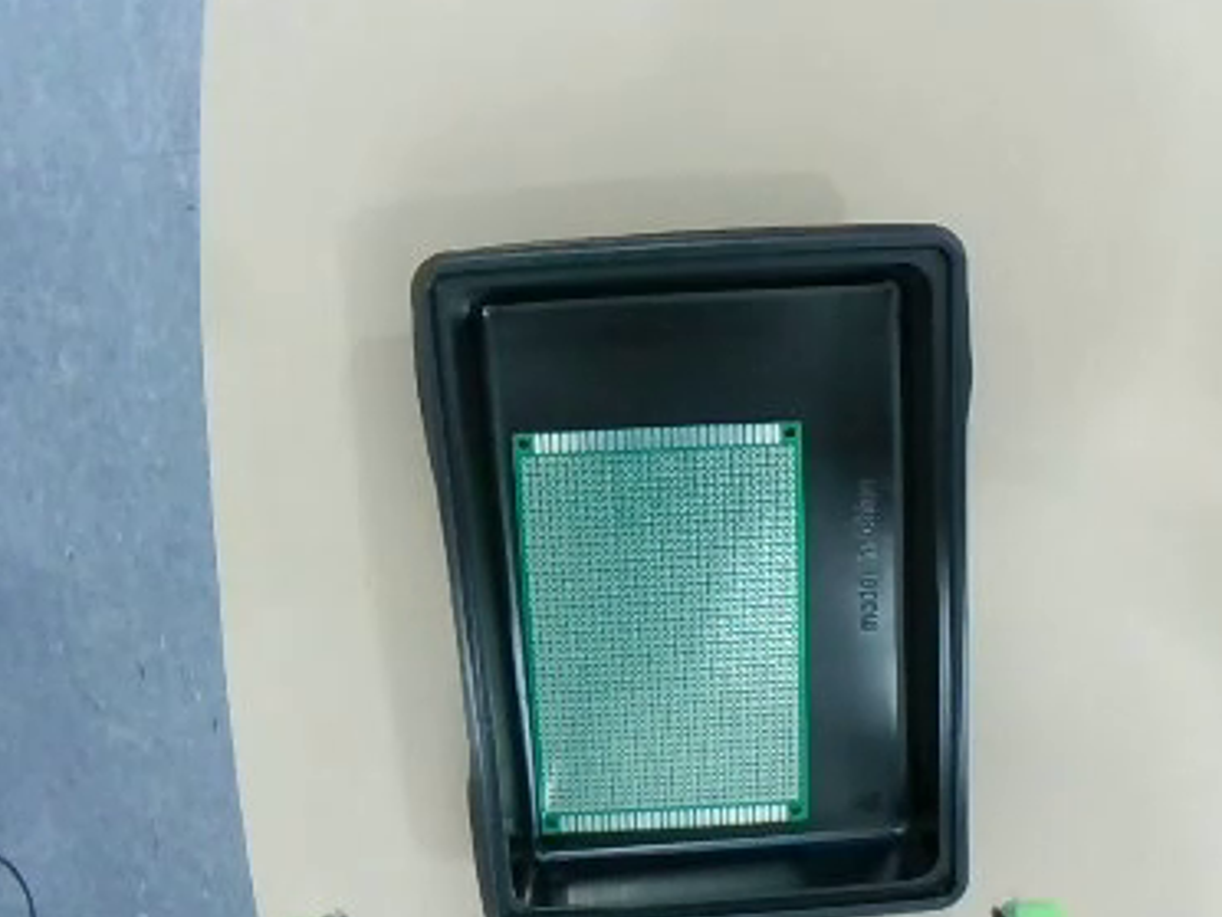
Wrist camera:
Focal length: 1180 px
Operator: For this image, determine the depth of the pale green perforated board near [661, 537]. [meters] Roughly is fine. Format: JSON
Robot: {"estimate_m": 0.33}
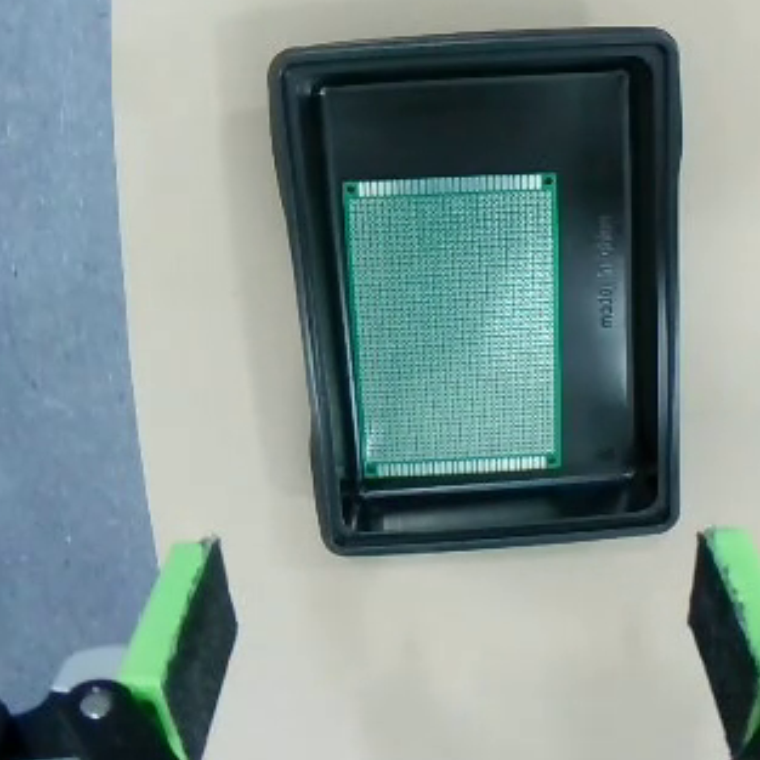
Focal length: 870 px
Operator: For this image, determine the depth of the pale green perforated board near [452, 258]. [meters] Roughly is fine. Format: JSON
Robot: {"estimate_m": 0.33}
